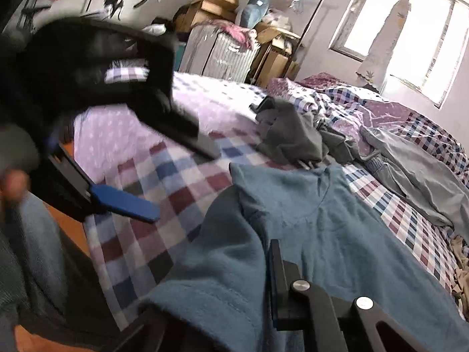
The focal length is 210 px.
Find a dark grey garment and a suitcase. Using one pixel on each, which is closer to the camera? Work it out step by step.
Dark grey garment: at (290, 134), depth ≈ 30.7 cm
Suitcase: at (219, 51), depth ≈ 101.0 cm
Depths: 30.7 < 101.0
Closer: dark grey garment
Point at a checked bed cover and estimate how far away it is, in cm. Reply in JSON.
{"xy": [149, 228], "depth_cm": 17.7}
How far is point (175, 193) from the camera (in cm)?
20.2
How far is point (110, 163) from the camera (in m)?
0.22
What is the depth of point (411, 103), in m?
1.01
